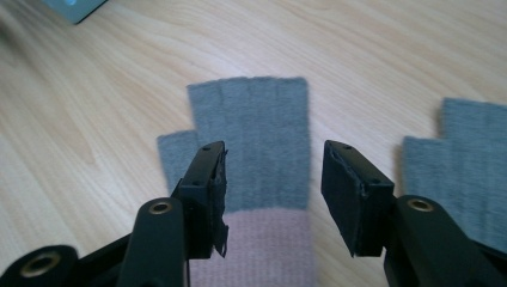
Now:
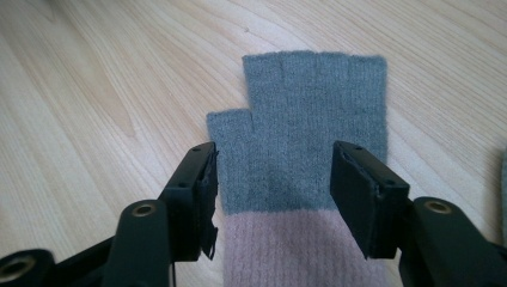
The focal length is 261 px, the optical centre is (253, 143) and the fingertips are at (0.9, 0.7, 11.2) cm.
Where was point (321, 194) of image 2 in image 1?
[256, 196]
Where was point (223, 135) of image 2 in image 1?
[171, 154]
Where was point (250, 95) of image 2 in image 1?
[195, 117]
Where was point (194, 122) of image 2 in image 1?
[148, 145]
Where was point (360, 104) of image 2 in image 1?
[287, 118]
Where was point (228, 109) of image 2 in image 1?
[177, 131]
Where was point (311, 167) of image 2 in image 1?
[246, 174]
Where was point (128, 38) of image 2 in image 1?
[86, 76]
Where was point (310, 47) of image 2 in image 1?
[245, 73]
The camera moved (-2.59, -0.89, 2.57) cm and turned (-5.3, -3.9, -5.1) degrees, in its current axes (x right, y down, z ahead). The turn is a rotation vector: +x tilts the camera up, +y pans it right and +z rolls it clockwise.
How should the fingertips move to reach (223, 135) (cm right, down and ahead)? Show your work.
Match in image 1: (171, 154)
Lens distortion: small
With the camera's turn undone = (171, 154) rotated by (5.3, 3.9, 5.1) degrees = (190, 123)
Parallax in x = 190 - 223 = -33 px
Pixels from centre = 190 - 253 = -63 px
Depth = (focal length · move right - pixels from centre · move ahead) / parallax = (261 · (-2.59) - (-63) · 2.57) / (-33) = (-675.99 - (-161.91)) / (-33) = -514.08 / (-33) = 15.6 cm
Right of the camera = (x - centre x) · depth / focal length = (223 - 253) · 15.6 / 261 = -1.8 cm
Down from the camera = (y - centre y) · depth / focal length = (135 - 143) · 15.6 / 261 = -0.5 cm
Offset = (right, down, depth) - fingertips = (-1.8, -0.5, 15.6) - (0.9, 0.7, 11.2) = (-2.7, -1.2, 4.4) cm
Is that point where the fingertips would close? no
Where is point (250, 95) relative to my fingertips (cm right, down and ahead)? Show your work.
Match in image 1: (195, 117)
Lens distortion: small
With the camera's turn undone = (195, 117) rotated by (5.3, 3.9, 5.1) degrees = (216, 89)
Parallax in x = 216 - 250 = -34 px
Pixels from centre = 216 - 253 = -37 px
Depth = (focal length · move right - pixels from centre · move ahead) / parallax = (261 · (-2.59) - (-37) · 2.57) / (-34) = (-675.99 - (-95.09)) / (-34) = -580.9 / (-34) = 17.1 cm
Right of the camera = (x - centre x) · depth / focal length = (250 - 253) · 17.1 / 261 = -0.2 cm
Down from the camera = (y - centre y) · depth / focal length = (95 - 143) · 17.1 / 261 = -3.1 cm
Offset = (right, down, depth) - fingertips = (-0.2, -3.1, 17.1) - (0.9, 0.7, 11.2) = (-1.1, -3.8, 5.9) cm
Is that point where the fingertips would close? no
